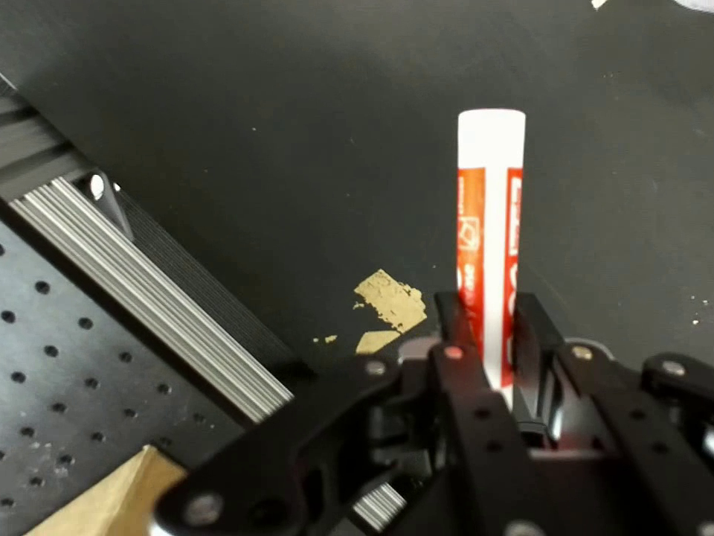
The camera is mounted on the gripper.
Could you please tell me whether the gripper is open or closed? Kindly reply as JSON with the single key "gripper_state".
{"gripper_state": "closed"}
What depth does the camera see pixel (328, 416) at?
10.3 cm.
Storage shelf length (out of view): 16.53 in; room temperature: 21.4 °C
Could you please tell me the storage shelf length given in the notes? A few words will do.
16.53 in
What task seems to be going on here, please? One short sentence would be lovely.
The gripper seems to be picking up or moving a slim white and orange-red item.
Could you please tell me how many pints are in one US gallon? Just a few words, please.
8 pints
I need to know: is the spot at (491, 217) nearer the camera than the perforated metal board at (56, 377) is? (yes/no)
Yes.
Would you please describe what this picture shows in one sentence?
A black robotic gripper holds a slim white stick-shaped item with orange-red printing above a dark surface, with some tan scraps, a ridged metal rail and a perforated metal panel nearby.
